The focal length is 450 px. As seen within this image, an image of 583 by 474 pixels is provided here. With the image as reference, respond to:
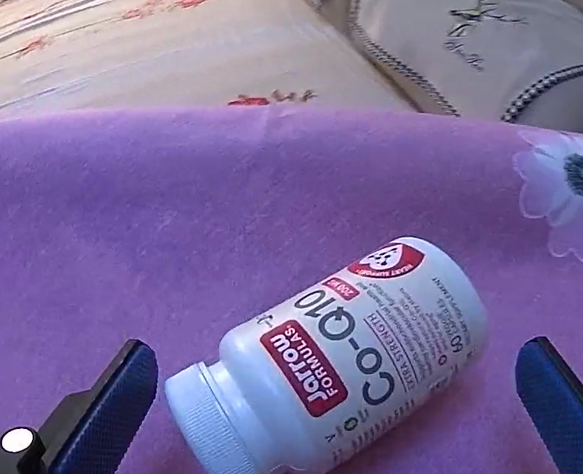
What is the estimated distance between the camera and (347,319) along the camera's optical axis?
10.7cm

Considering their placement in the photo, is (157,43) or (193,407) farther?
(157,43)

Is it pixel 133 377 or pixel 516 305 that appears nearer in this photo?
pixel 133 377

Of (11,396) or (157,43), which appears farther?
(157,43)

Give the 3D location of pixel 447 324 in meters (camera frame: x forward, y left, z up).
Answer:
(0.108, -0.040, -0.023)

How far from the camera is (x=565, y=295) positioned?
0.159 m

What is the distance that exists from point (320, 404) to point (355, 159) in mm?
105

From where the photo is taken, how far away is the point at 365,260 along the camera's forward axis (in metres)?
0.125

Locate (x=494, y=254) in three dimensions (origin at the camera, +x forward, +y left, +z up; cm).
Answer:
(16.6, -8.1, -0.7)

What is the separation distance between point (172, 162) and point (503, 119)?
0.725m

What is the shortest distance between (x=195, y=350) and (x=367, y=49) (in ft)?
3.594

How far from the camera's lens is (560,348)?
0.146 meters

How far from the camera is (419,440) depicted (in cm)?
13.0

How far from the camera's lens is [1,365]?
0.139m

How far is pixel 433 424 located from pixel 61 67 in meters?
1.419

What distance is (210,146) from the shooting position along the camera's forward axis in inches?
6.95

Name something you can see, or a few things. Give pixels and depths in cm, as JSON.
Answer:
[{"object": "white supplement bottle", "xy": [336, 370], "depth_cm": 10.0}, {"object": "table", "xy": [191, 218], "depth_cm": 16.9}]

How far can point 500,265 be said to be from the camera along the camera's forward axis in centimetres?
16.4
